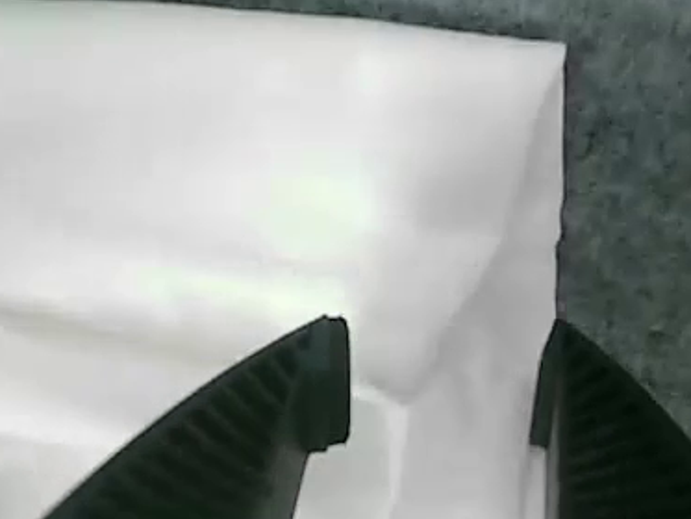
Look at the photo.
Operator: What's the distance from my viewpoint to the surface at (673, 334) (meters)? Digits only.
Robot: 0.150
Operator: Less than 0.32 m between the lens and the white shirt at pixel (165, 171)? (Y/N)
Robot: Y
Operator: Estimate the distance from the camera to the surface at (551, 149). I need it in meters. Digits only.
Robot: 0.133
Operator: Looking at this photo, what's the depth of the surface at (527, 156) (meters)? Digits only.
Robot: 0.131
